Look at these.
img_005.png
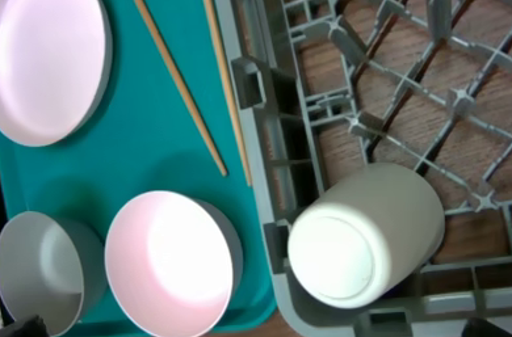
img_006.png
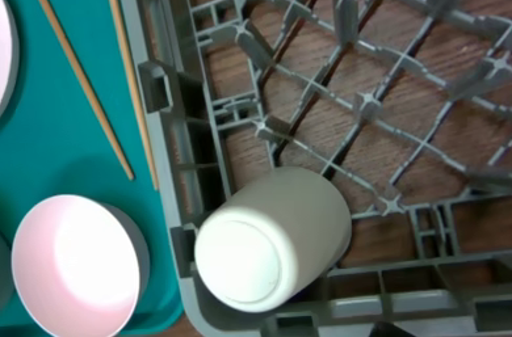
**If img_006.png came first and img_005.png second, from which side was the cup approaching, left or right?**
left

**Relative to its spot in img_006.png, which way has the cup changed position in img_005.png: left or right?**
right

